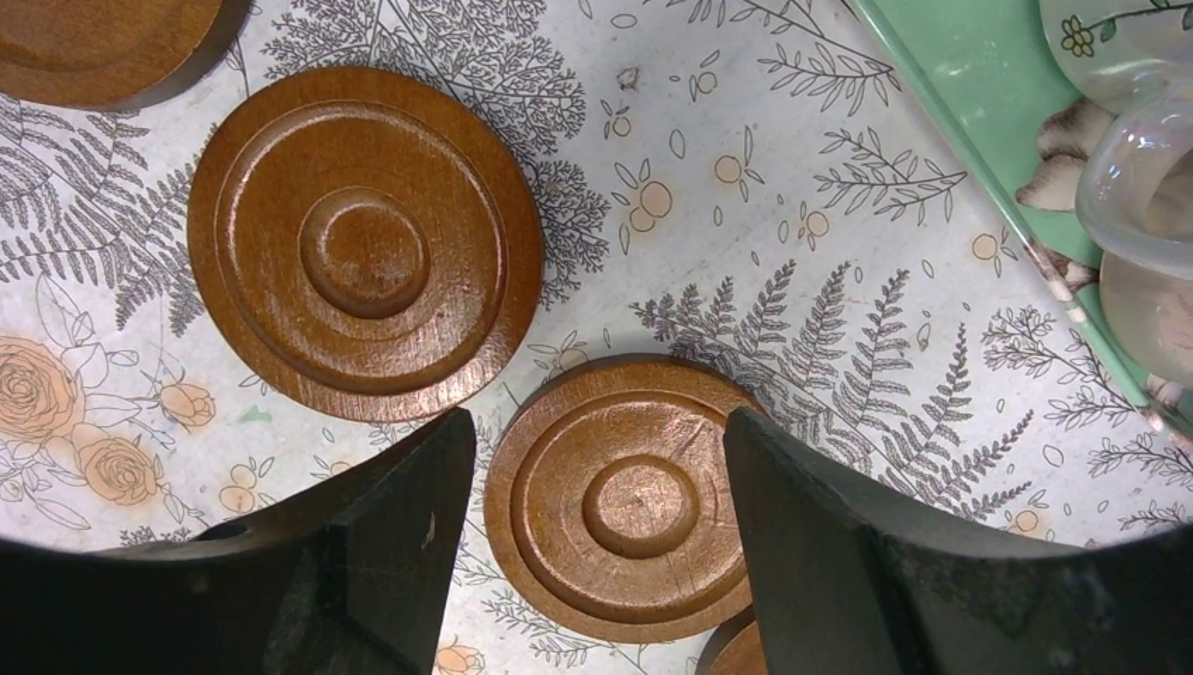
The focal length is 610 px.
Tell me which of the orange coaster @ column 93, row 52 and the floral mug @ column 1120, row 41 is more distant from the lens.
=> orange coaster
